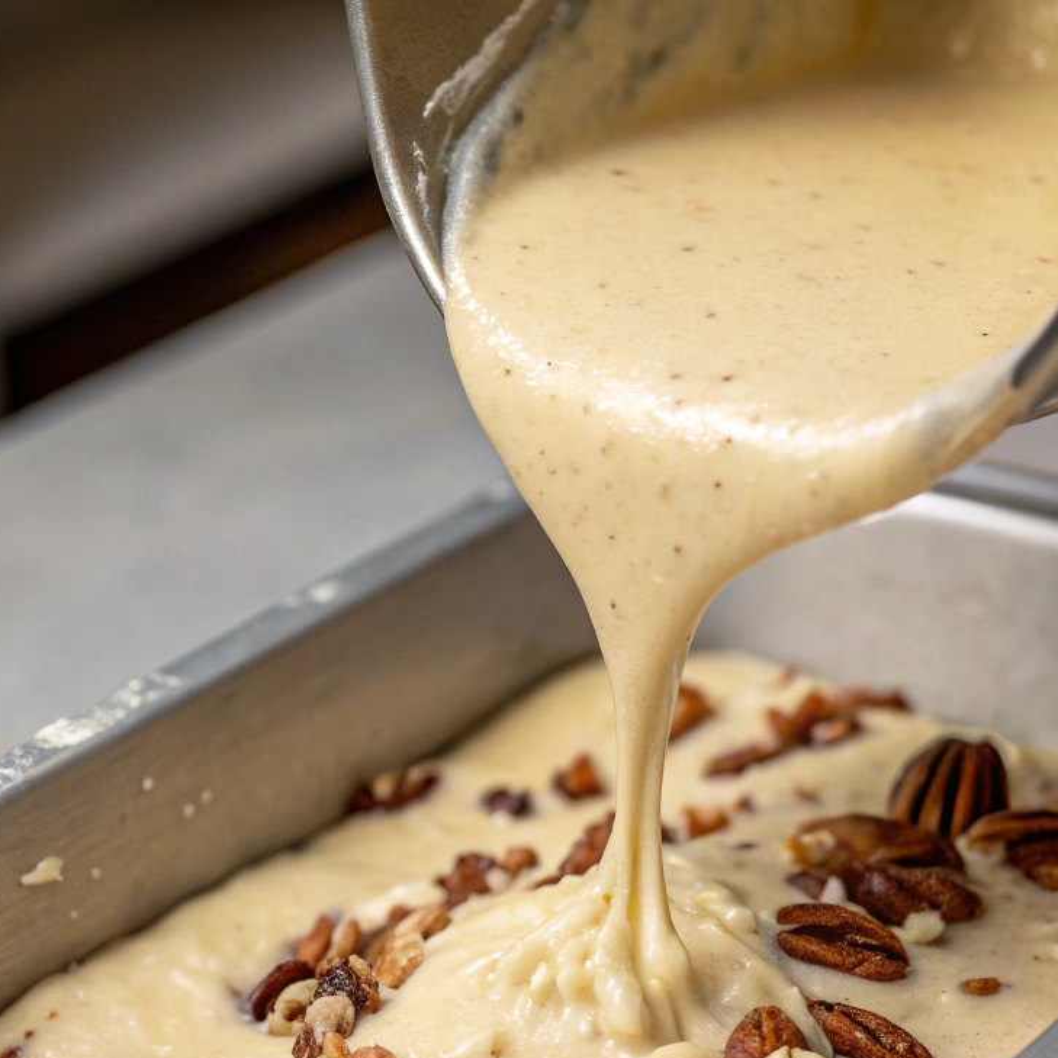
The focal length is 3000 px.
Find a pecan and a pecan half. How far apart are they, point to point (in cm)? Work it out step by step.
Pecan: at (870, 845), depth ≈ 51.9 cm
Pecan half: at (1051, 848), depth ≈ 51.8 cm
Gap in the image plane ≈ 3.1 cm
Depth gap = 51.9 - 51.8 = 0.1 cm
Straight-line distance = sqrt(gap in the image plane^2 + depth gap^2) = sqrt(3.1^2 + 0.1^2) = 3.1 cm
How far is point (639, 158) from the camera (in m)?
0.494
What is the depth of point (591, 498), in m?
0.465
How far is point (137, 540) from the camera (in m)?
0.680
